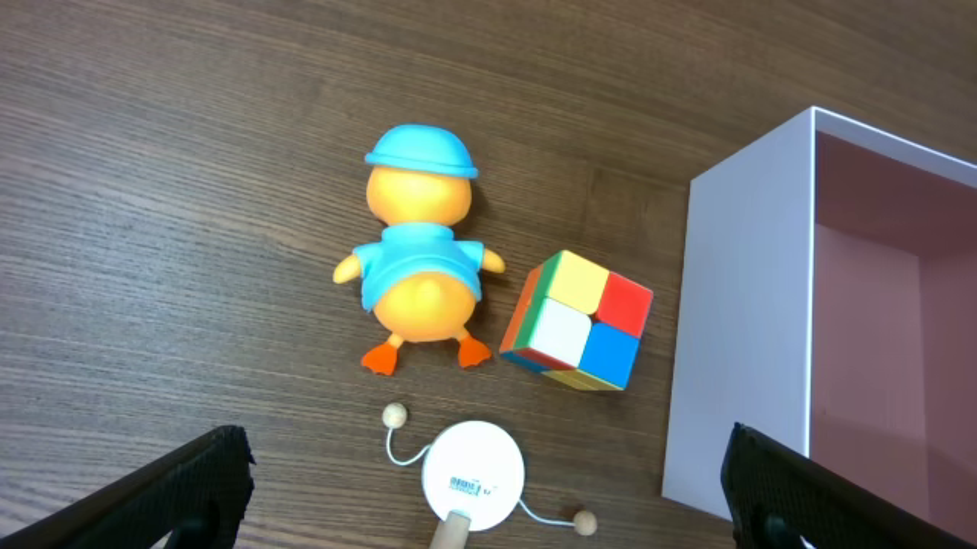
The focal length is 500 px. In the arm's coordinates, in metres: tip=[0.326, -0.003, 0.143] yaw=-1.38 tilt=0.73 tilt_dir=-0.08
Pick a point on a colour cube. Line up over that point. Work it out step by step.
Colour cube: at (574, 330)
Going straight down, the gripper lands at: (411, 416)
Offset right in the image: about 0.066 m
Offset up in the image: about 0.039 m
Image right, in the arm's axes = (cos(yaw), sin(yaw)) = (cos(-1.38), sin(-1.38)) = (0.190, -0.982)
Image up, in the arm's axes = (-sin(yaw), cos(yaw)) = (0.982, 0.190)
Move = offset right * image right + offset up * image up = 0.066 * (0.190, -0.982) + 0.039 * (0.982, 0.190) = (0.051, -0.057) m
New position = tip + move = (0.326, -0.003) + (0.051, -0.057) = (0.377, -0.060) m
Length of the move = sqrt(0.051^2 + (-0.057)^2) = 0.076 m
Lined up before the move (within 0.02 m)? 0.076 >= 0.02, so no
